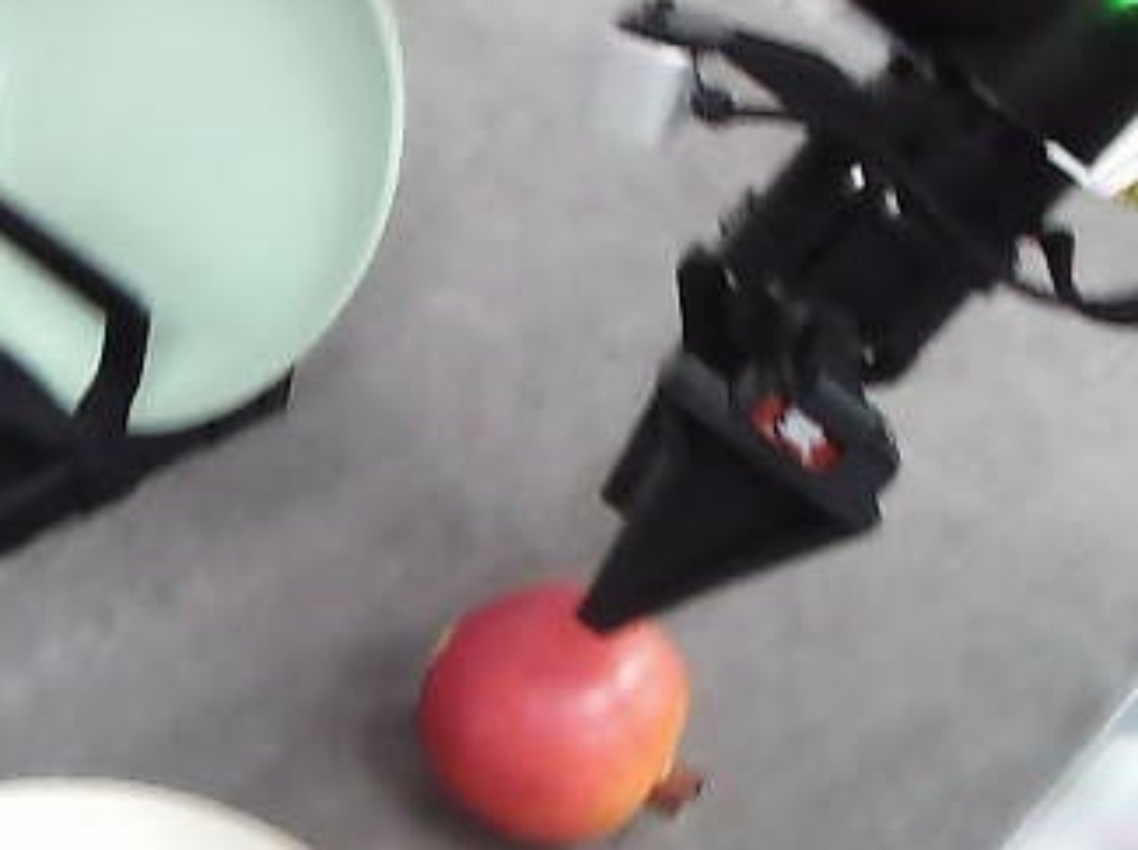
The pomegranate width?
=> 3.2 in
Straight-line distance, the green plate @ x=155, y=54 to the pomegranate @ x=554, y=718?
=> 11.4 in
Find the distance between the green plate and the camera.
=> 22.5 in
